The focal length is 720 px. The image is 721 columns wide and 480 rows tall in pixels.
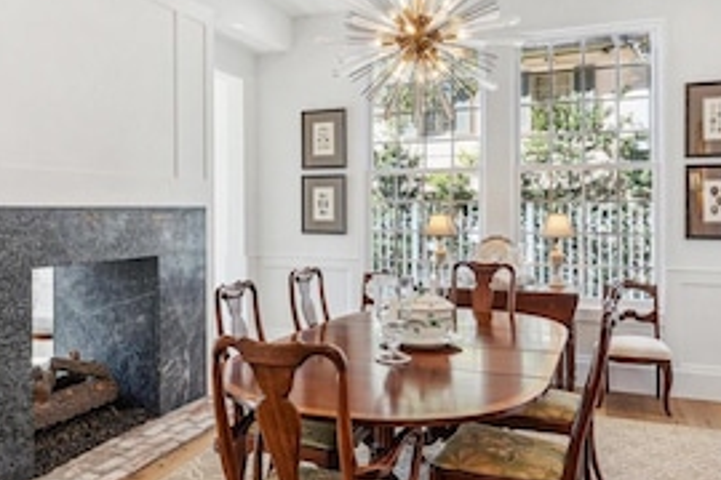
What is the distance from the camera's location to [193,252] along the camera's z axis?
15.0ft

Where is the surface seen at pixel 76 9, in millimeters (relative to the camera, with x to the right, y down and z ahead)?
(-1483, -1196, 3523)

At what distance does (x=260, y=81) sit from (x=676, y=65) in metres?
3.24

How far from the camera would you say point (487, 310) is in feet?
13.0

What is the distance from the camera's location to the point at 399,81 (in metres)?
3.59

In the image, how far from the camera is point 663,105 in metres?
5.32

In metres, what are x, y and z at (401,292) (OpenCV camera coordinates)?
(0.17, 0.24, 3.43)

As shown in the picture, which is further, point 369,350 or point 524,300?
point 524,300

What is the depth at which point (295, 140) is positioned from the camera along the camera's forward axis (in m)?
6.29

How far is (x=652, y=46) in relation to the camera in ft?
17.7

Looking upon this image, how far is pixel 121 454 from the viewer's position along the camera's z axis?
12.0ft

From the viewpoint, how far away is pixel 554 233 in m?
5.39

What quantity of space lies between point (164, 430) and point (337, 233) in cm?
259

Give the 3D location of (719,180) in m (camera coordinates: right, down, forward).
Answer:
(2.35, -0.41, 5.19)

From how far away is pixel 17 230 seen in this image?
3.12 meters

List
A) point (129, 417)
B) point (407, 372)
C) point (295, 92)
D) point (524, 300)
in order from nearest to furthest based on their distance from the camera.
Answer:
point (407, 372), point (129, 417), point (524, 300), point (295, 92)

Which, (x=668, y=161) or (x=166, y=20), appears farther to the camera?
(x=668, y=161)

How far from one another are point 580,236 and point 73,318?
12.1 ft

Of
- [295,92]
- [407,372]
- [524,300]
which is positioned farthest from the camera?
[295,92]

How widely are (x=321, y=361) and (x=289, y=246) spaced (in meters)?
3.70

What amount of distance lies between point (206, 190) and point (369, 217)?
1788 millimetres

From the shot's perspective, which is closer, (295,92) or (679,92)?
(679,92)

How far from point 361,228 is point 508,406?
13.0 ft
